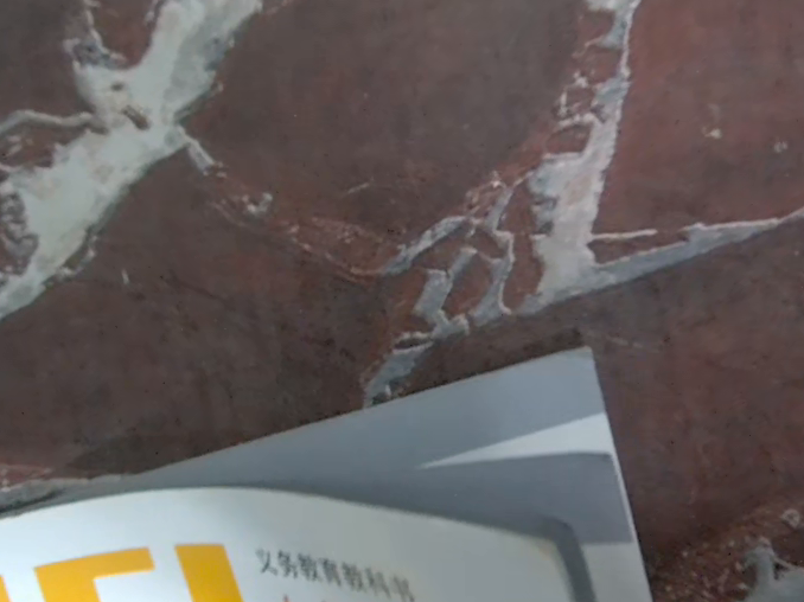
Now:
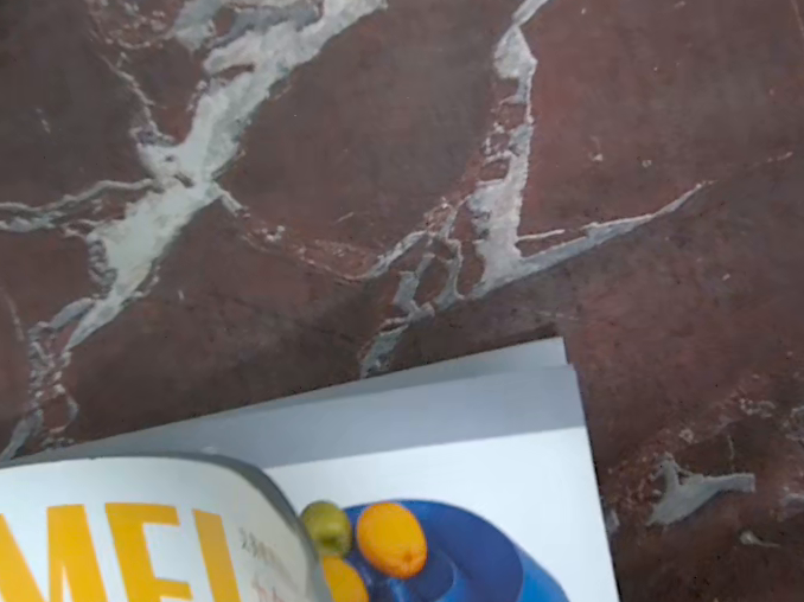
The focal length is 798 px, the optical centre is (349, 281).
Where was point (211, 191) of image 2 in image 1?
[173, 137]
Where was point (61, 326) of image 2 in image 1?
out of view
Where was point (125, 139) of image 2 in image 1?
[56, 53]
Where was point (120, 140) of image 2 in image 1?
[49, 55]
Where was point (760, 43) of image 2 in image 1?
out of view
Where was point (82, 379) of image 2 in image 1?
out of view
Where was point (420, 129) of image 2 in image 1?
[470, 73]
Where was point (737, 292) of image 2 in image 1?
out of view
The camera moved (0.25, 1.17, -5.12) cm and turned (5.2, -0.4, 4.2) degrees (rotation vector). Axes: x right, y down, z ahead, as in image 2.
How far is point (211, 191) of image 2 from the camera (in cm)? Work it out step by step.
Match in image 1: (173, 137)
Lens distortion: small, but non-square pixels can throw off triangulation
Depth by eye ≈ 18.8 cm
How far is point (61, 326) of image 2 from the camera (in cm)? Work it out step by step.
Match in image 1: out of view, so can't triangulate
Depth by eye ≈ 18.9 cm
